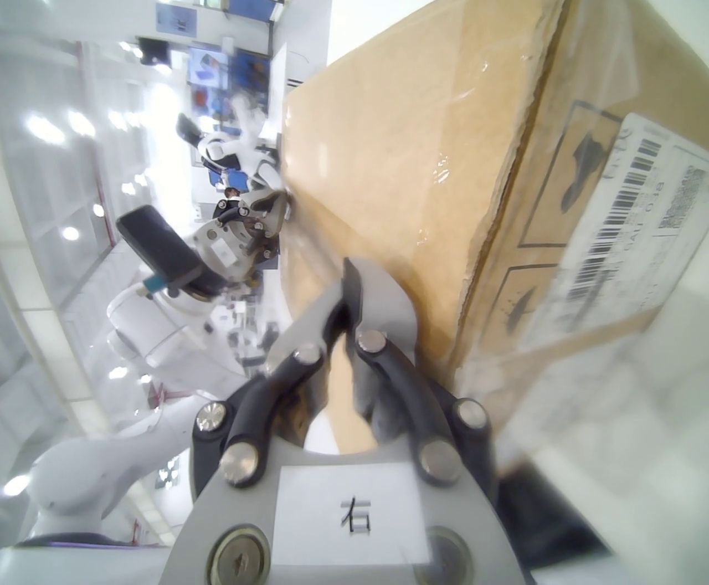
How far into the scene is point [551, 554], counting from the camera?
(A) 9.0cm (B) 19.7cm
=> B
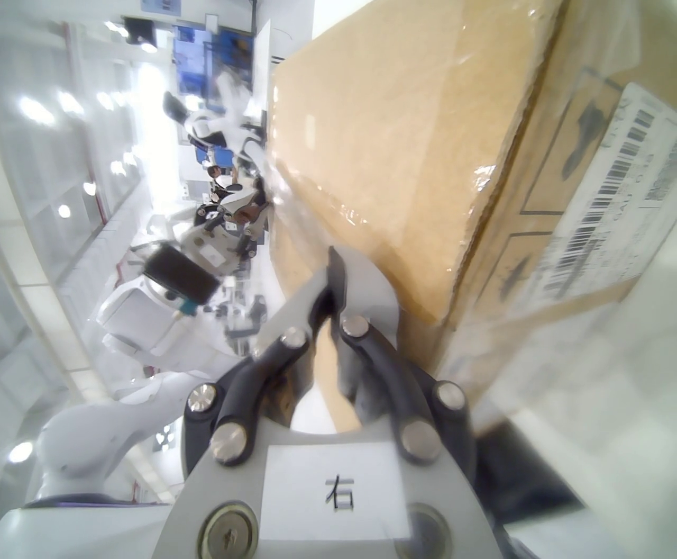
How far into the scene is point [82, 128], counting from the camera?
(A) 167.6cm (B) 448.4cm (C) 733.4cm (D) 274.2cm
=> B
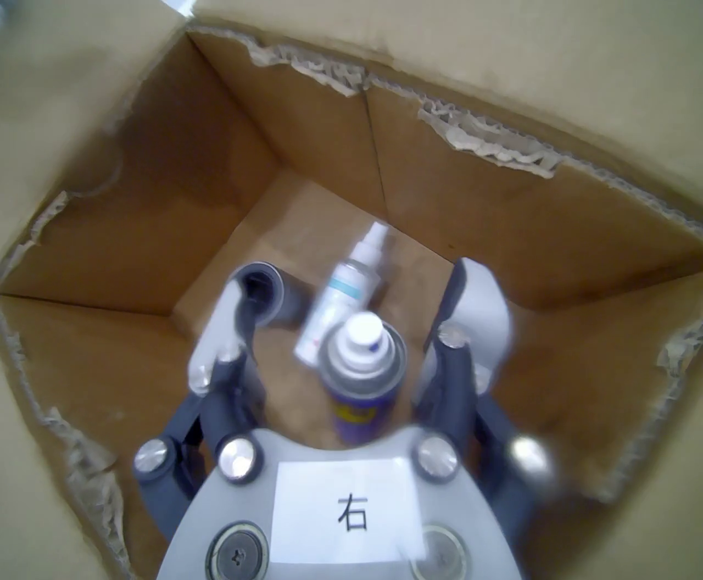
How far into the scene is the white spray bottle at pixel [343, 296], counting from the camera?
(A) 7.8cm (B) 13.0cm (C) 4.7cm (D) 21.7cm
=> D
